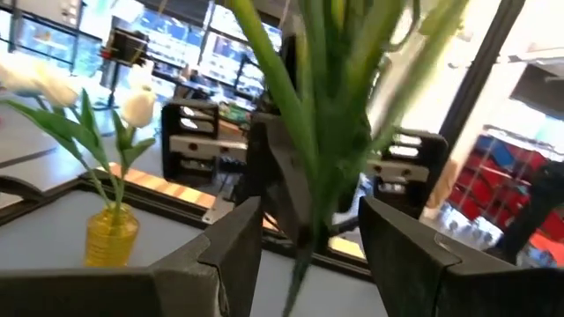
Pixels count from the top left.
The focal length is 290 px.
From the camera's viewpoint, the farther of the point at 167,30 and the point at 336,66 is the point at 167,30.
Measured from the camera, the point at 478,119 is 4.34 m away.
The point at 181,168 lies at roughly 0.20 m from the camera.
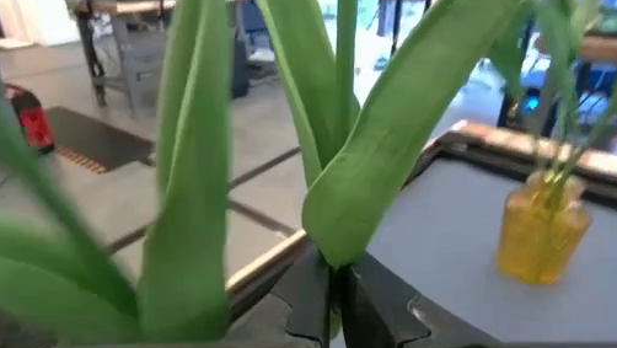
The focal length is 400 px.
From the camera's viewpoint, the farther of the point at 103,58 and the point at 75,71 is the point at 75,71.
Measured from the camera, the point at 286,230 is 1.88 m away.
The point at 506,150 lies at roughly 0.63 m from the camera.
